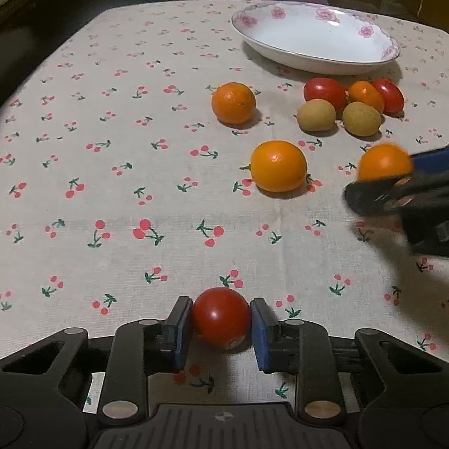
By the rule that equal-sized things look smaller with distance, which of two equal-sized objects at these positions would seem largest, the orange fruit @ (276,162) or the red tomato @ (220,313)?
Options: the orange fruit | the red tomato
the red tomato
Suppose the cherry-print cloth @ (105,198) gets flicked horizontally so it leaves the picture as soon as possible. Does it go left or right?
Options: left | right
left
If a photographer sorted just the orange fruit @ (276,162) and the red tomato @ (220,313) into near and far layers, would the orange fruit @ (276,162) go in the background or the foreground?
Options: the background | the foreground
the background
If I poke the white floral plate @ (315,38) on its right side, will it slide toward the centre of the photo?
Options: no | yes
yes
